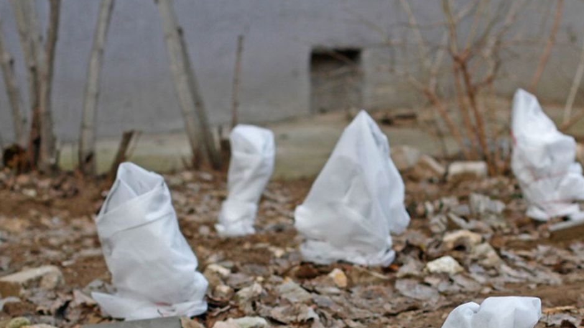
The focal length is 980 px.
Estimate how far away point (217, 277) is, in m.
6.05
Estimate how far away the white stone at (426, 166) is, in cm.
957.8
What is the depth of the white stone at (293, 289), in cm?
566.0
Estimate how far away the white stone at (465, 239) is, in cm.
666.8
